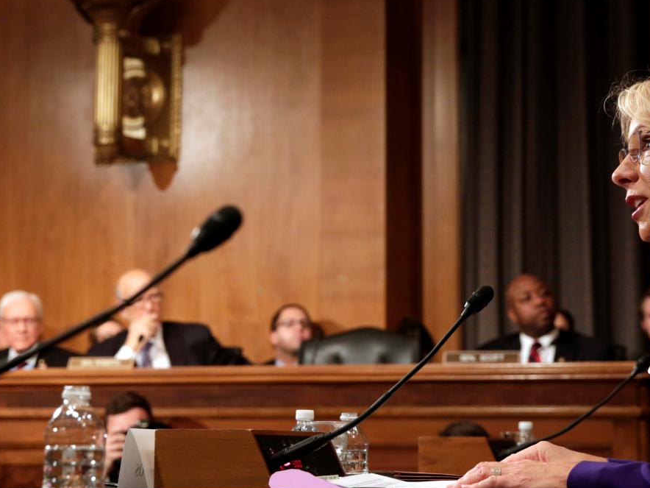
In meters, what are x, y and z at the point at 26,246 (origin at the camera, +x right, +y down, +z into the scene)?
(-1.89, 0.02, 8.13)

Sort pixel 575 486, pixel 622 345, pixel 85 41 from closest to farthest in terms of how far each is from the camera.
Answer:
pixel 575 486 → pixel 622 345 → pixel 85 41

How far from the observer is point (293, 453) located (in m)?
1.91

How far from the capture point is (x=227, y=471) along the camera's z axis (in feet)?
5.85

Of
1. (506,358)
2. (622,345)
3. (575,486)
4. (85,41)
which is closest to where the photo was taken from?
(575,486)

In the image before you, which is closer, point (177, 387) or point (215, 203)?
point (177, 387)

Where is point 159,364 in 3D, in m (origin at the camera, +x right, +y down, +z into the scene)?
(-0.84, 0.62, 6.55)

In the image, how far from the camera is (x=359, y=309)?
7.29 metres

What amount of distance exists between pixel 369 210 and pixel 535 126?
109 cm

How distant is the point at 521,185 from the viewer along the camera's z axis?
7.42 metres

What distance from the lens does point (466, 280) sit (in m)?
7.56

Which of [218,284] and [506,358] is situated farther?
[218,284]

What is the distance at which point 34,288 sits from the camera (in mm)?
8083

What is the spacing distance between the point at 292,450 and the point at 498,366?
2.99 metres

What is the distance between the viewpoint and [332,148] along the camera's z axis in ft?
24.5

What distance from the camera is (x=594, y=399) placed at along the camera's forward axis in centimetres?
468

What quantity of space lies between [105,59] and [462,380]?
363 centimetres

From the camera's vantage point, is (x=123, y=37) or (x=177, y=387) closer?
(x=177, y=387)

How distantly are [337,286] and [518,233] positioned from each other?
110 cm

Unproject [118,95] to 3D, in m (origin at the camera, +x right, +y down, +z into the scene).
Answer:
(-1.24, -0.89, 7.65)

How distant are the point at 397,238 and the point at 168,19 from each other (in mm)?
1996

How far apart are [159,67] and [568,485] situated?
6.45 meters

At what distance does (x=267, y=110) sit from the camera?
7.66 meters
